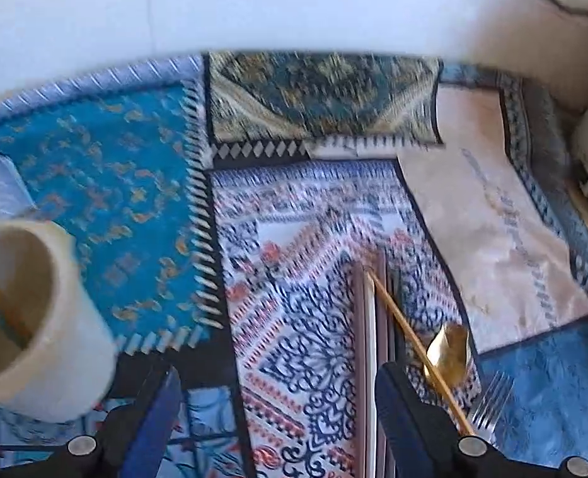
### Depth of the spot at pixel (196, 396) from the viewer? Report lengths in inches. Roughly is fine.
Roughly 8 in.

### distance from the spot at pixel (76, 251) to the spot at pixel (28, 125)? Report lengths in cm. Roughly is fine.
Roughly 16 cm in a straight line.

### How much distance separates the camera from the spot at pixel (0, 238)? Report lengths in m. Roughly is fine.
Estimated at 0.15 m.

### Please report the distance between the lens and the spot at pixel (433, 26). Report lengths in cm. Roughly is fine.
About 33 cm from the camera.

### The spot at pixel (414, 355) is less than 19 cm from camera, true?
no

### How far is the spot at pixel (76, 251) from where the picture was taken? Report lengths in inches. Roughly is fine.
10 in.

